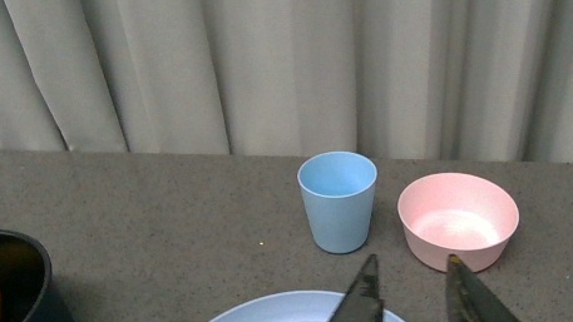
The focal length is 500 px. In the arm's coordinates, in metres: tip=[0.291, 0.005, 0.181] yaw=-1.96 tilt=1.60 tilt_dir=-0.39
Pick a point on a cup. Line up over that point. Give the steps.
Cup: pixel (336, 179)
Going straight down, the gripper lands: below the image
Gap right in the image ≈ -0.043 m
Gap up in the image ≈ 0.374 m
Image right, in the arm's axes = (cos(yaw), sin(yaw)) = (cos(-1.96), sin(-1.96)) = (-0.379, -0.925)
Image up, in the arm's axes = (-sin(yaw), cos(yaw)) = (0.925, -0.379)
Move = gap right × image right + gap up × image up = -0.043 × (-0.379, -0.925) + 0.374 × (0.925, -0.379) = (0.362, -0.102) m
Target = tip + move = (0.291, 0.005) + (0.362, -0.102) = (0.653, -0.097) m
Distance to move = √(0.362² + (-0.102)²) = 0.376 m
Already lined up (within 0.02 m)? 0.376 ≥ 0.02, so no
